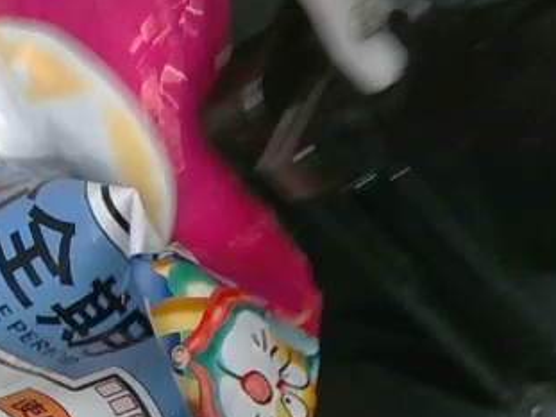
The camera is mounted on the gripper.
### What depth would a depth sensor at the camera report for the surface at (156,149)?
13.6 cm

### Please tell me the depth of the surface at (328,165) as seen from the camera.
12.4 cm

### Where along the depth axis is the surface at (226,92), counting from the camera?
13.2 cm

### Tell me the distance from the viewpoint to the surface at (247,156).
13.0 cm

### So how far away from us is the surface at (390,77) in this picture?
12.7 cm

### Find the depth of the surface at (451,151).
12.5 cm

